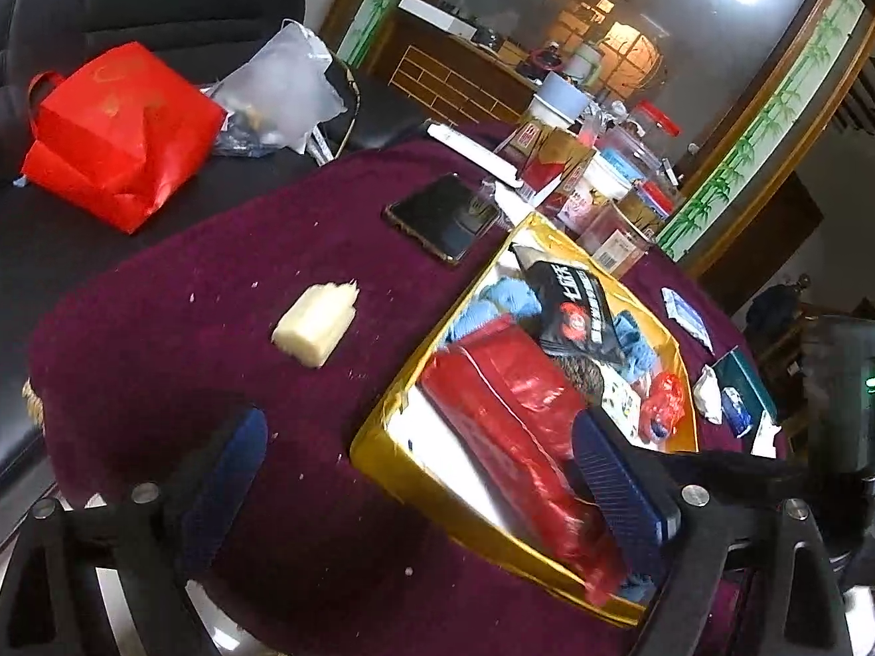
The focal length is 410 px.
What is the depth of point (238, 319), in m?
0.19
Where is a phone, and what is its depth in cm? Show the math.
Location: (445, 214)
Edge pixels: (416, 192), (475, 240)
Span in the image = √((475 - 416)² + (240 - 192)²) = 76 px
Actual span ≈ 7.0 cm
Depth = focal length · actual span / span in the image = 410 · 7.0 / 76 = 37.8 cm
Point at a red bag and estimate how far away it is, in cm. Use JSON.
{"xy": [121, 130], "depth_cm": 45.6}
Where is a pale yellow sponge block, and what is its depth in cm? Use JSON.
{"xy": [309, 331], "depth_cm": 18.6}
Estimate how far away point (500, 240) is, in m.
0.40
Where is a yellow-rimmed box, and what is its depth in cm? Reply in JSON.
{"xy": [427, 478], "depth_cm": 14.9}
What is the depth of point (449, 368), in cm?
21.8
